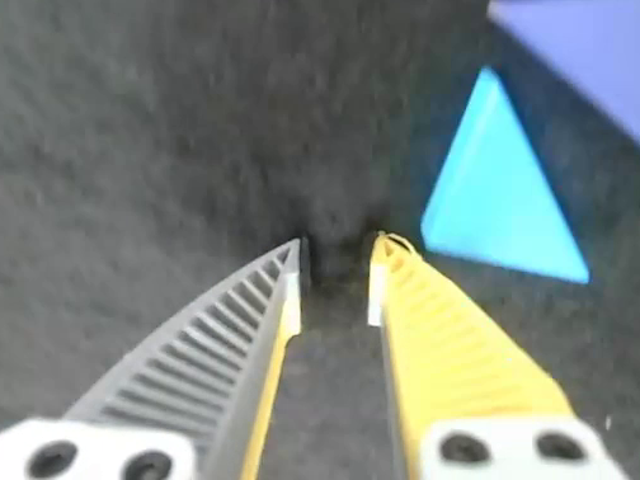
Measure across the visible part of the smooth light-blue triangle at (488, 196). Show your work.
Real span: about 2.8 cm
Opposite edges: (421, 228), (542, 172)
Apparent span = sqrt((542 - 421)^2 + (228 - 172)^2) = 133 px
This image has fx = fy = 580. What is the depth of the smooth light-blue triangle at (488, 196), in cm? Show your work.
Depth = focal length * real span / apparent span = 580 * 2.8 / 133 = 12.2 cm
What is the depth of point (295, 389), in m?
0.148
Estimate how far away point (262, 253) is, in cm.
13.2
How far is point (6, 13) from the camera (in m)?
0.108
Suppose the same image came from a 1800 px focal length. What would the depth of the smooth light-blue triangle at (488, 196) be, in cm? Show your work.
Depth = focal length * real span / apparent span = 1800 * 2.8 / 133 = 37.9 cm
